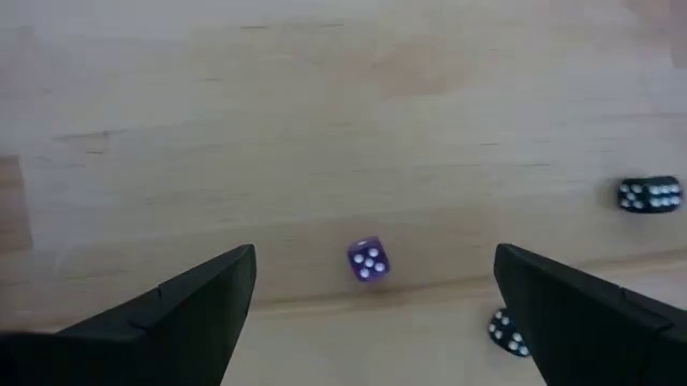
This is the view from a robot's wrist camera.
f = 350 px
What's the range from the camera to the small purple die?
0.133 meters
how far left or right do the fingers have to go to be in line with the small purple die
left: 0.002 meters
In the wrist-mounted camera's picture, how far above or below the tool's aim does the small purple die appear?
down: 0.013 meters
